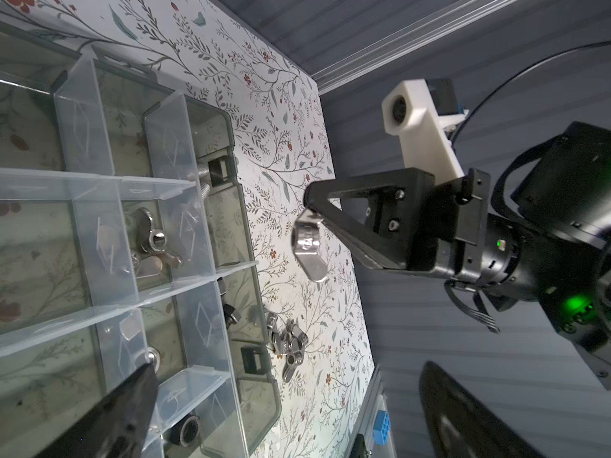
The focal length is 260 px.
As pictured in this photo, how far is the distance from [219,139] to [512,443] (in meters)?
0.280

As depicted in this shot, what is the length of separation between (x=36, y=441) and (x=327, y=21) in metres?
0.633

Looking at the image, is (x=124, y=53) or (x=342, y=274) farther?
(x=342, y=274)

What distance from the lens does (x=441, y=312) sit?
25.85 inches

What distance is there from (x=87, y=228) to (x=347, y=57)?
2.151 feet

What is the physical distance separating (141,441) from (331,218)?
14.3 cm

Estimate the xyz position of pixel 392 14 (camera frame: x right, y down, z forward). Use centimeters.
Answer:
(16.9, -39.7, 53.3)

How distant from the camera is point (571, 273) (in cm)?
21.3

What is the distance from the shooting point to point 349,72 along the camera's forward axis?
2.181 feet

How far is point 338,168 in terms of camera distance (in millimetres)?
725

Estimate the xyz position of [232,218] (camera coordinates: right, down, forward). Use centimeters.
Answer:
(-7.8, -1.0, 27.5)

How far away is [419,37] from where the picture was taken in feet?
1.950

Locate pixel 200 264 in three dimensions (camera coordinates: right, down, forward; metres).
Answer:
(-0.086, 0.027, 0.212)

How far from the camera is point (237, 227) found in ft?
0.895

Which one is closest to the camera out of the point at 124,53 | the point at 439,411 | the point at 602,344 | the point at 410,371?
the point at 439,411

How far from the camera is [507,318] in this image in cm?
60.3

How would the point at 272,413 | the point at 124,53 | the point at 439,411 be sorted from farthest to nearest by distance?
the point at 272,413
the point at 124,53
the point at 439,411

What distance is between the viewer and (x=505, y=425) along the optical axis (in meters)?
0.071

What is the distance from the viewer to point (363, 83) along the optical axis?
2.192ft

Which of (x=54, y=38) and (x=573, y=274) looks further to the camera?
(x=573, y=274)

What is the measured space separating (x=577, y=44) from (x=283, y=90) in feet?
1.728

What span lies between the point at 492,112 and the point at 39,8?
27.33 inches

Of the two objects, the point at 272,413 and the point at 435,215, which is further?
the point at 272,413
